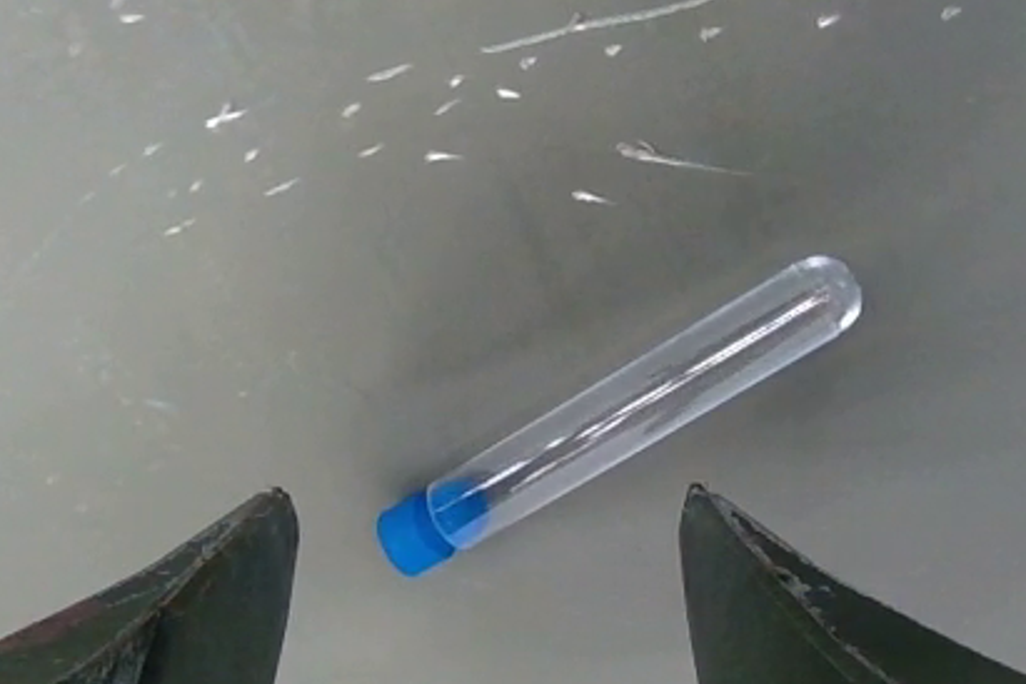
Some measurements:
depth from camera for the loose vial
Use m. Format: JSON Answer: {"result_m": 0.161}
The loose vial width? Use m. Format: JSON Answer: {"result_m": 0.014}
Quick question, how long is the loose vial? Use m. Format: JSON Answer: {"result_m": 0.089}
